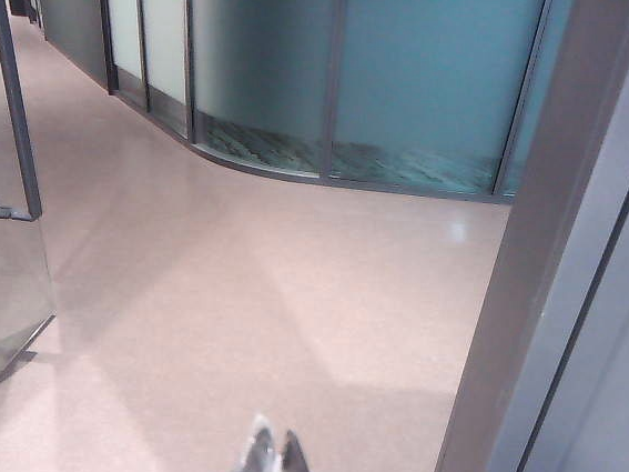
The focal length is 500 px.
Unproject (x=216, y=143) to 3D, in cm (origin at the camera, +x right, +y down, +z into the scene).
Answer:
(-57.0, -53.8, 296.9)

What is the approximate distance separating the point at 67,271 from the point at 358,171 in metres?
1.610

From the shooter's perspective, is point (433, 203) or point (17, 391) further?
point (433, 203)

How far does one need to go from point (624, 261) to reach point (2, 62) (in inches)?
49.81

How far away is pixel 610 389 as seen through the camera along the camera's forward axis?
0.321m

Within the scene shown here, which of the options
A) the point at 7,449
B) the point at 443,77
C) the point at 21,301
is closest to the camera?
the point at 7,449

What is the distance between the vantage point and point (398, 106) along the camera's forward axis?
8.651 ft

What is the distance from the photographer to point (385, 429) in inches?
49.06

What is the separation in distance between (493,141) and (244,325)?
1754mm

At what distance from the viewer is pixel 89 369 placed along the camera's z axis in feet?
4.418

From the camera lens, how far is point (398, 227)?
2325mm

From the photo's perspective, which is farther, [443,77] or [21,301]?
[443,77]

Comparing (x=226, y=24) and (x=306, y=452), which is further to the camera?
(x=226, y=24)

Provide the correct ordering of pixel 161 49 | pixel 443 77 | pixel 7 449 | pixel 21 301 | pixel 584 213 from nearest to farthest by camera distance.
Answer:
pixel 584 213
pixel 7 449
pixel 21 301
pixel 443 77
pixel 161 49

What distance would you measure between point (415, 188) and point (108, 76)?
2595mm

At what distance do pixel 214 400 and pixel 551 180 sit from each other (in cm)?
114.8

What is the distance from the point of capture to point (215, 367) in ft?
4.576

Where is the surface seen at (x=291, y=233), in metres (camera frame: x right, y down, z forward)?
(-0.100, -0.009, 2.170)

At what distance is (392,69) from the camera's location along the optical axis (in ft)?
8.428

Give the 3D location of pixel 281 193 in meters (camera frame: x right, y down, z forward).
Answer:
(-0.169, -0.214, 2.564)

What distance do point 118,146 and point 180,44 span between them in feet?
2.254

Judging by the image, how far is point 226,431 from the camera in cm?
119.6

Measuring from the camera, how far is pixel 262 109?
2.782 meters
